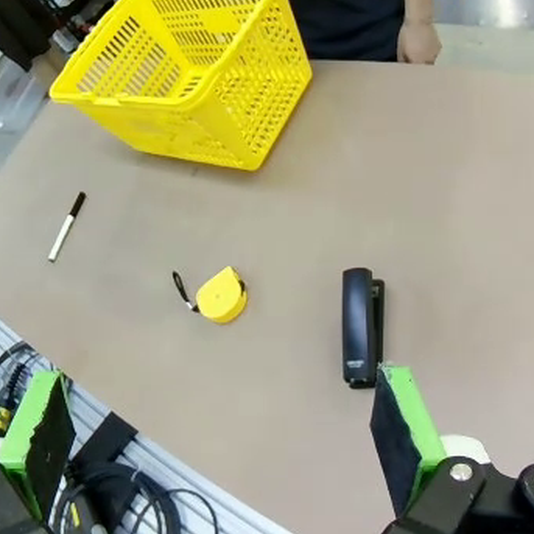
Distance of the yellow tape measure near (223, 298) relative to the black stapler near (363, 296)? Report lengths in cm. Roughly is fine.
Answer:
19 centimetres.
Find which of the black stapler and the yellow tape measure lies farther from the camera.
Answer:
The yellow tape measure.
